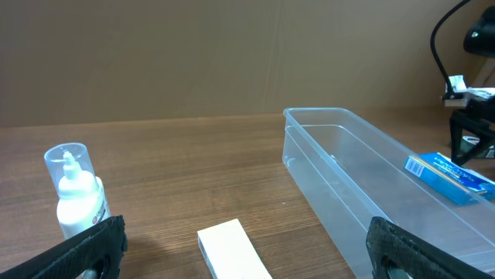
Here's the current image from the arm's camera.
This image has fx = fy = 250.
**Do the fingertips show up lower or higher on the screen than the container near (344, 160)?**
lower

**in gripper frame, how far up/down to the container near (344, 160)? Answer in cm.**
17.0 down

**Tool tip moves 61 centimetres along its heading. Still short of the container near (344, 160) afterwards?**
nope

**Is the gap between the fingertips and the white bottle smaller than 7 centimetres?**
nope

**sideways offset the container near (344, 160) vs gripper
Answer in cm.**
18.3 to the right

